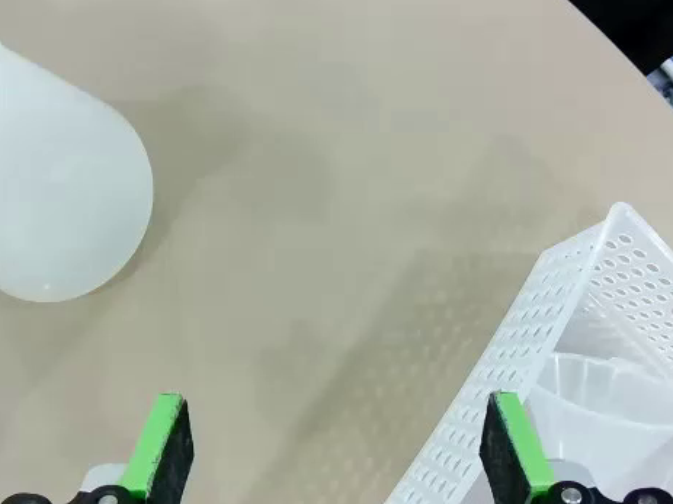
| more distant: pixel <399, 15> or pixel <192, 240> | pixel <399, 15> |
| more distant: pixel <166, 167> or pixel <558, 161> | pixel <558, 161> |
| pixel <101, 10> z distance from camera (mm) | 261 |
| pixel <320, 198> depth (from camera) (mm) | 271 |
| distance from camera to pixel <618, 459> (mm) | 286 |
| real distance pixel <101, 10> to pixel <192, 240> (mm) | 149 |
